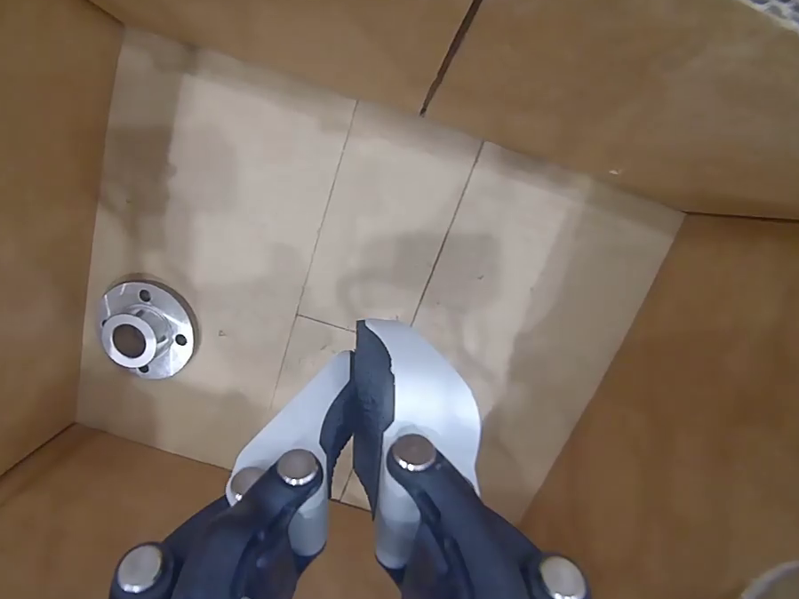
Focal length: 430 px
Prompt: 2 cm wide hole, the round metal flange located at (x=146, y=323) pass or not
Return a boolean.
Response: false

Prompt: How far does the camera sit from the round metal flange located at (x=146, y=323)? Reply in plain English.
Response: Looks like 22.4 cm.

